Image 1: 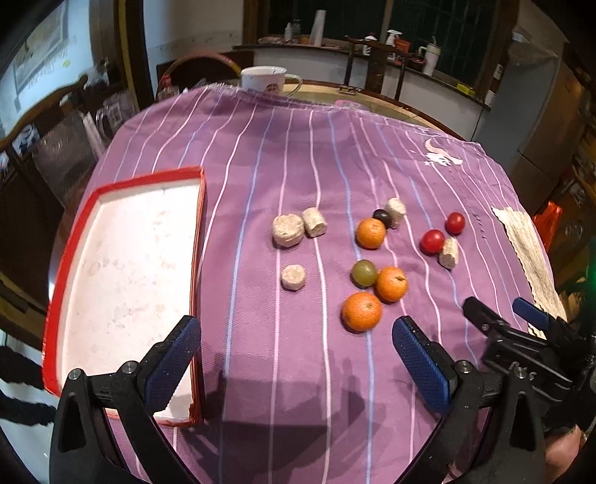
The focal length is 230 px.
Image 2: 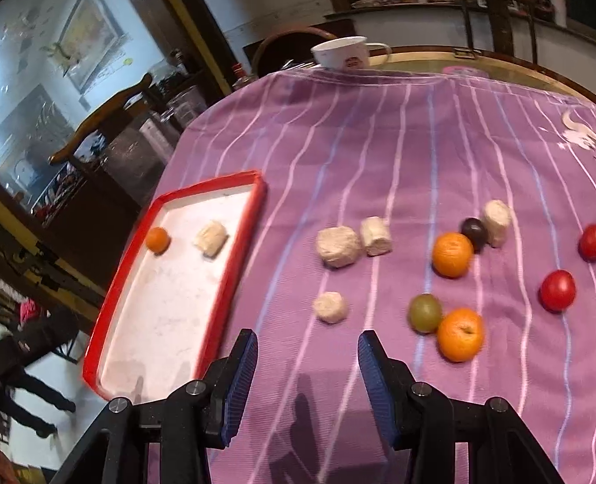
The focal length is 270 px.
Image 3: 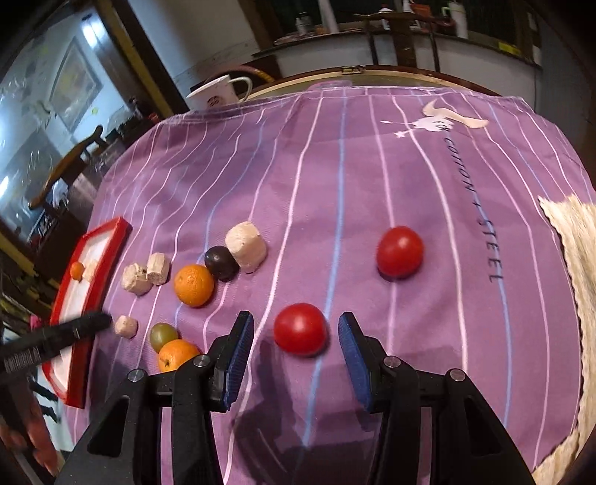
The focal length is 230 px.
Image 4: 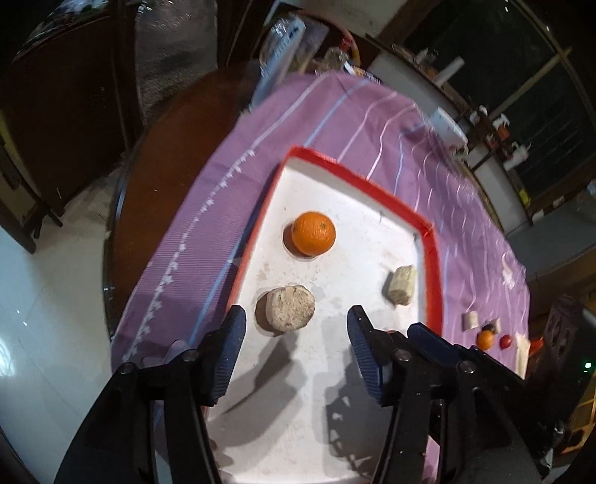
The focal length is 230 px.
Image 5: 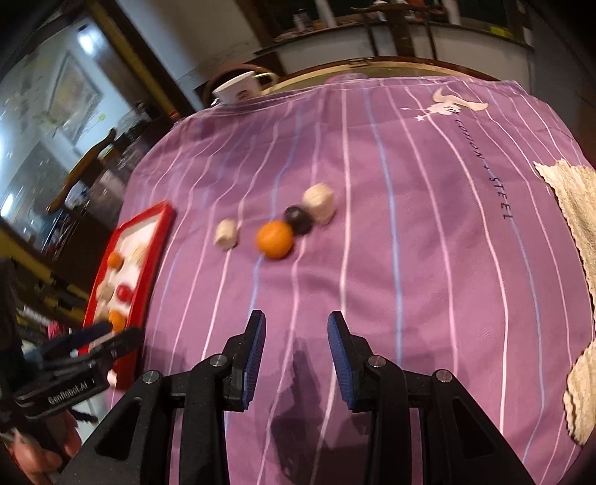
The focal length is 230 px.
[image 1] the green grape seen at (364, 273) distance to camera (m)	0.220
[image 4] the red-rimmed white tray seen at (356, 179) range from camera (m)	0.230
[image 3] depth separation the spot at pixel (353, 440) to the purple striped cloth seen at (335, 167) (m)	0.122
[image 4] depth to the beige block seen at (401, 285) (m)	0.200
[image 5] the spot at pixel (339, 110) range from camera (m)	0.326
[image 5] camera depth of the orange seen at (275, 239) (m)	0.202
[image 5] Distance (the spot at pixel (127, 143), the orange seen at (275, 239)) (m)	1.485
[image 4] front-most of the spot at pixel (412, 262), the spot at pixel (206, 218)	spot at pixel (206, 218)
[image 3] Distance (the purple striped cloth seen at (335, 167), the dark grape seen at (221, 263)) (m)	0.143
